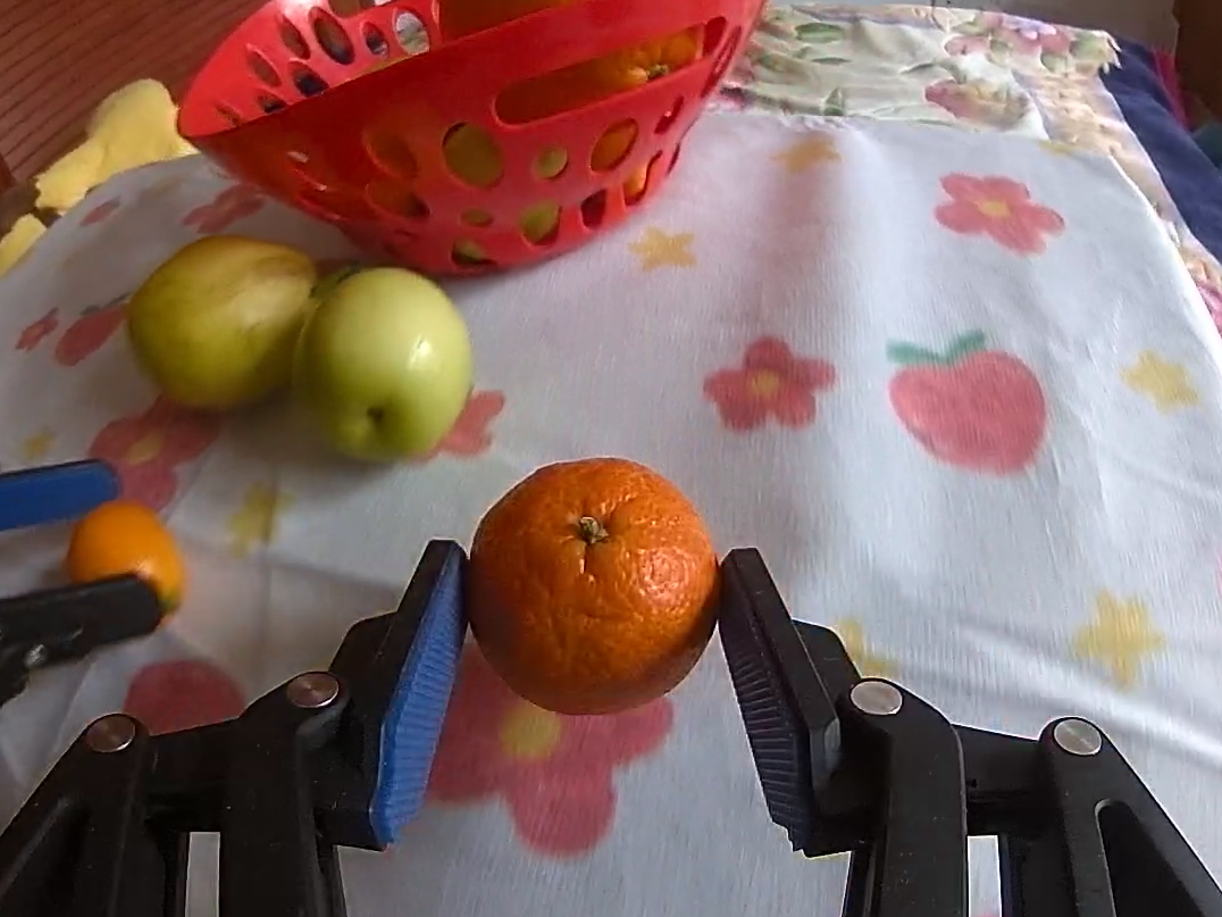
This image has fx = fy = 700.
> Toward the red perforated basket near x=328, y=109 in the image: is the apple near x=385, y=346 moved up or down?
Up.
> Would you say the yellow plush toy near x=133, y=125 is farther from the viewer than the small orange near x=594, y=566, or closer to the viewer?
Farther.
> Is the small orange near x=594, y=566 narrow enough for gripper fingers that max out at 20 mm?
No.
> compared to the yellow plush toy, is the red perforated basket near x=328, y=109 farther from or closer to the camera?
Closer.
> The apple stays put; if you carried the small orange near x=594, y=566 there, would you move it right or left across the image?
Left.
